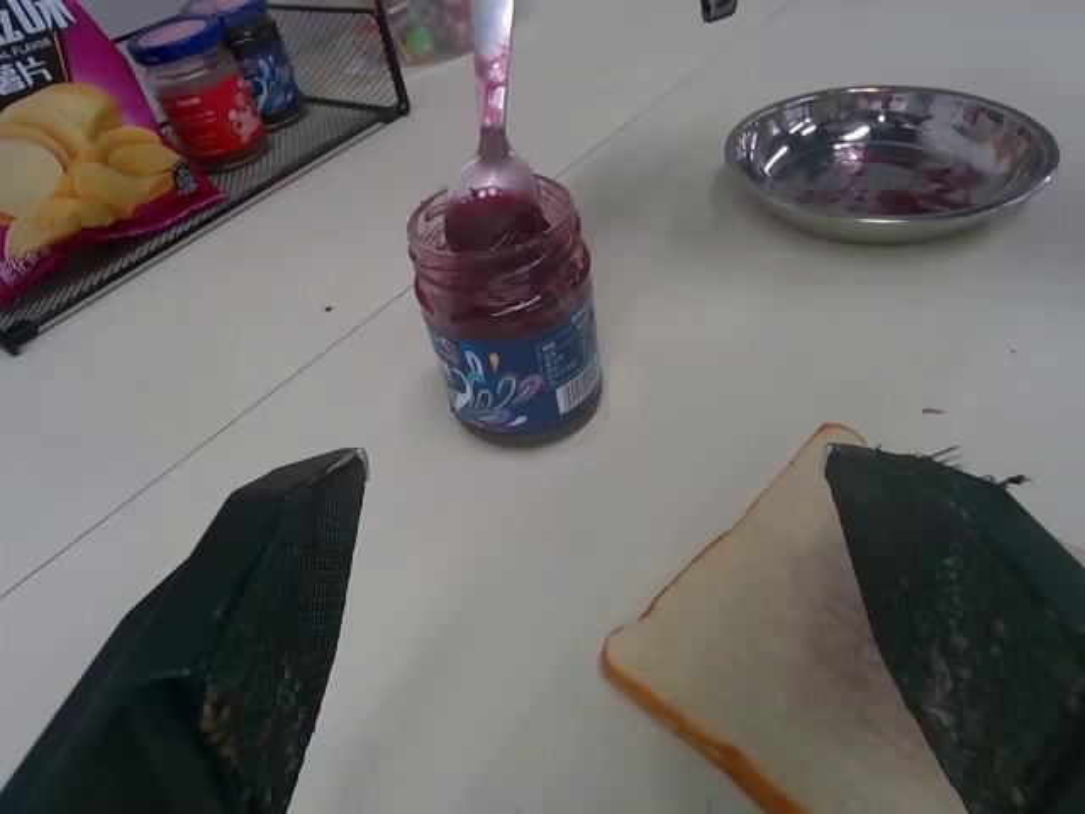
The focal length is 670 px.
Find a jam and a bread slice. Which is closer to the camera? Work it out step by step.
Jam: pixel (502, 263), depth ~ 18.9 cm
Bread slice: pixel (751, 657), depth ~ 16.0 cm
Compare the depths: 16.0 < 18.9
Closer to the camera: bread slice
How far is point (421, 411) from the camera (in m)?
0.260
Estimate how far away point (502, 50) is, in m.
0.182
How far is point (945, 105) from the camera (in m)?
0.324
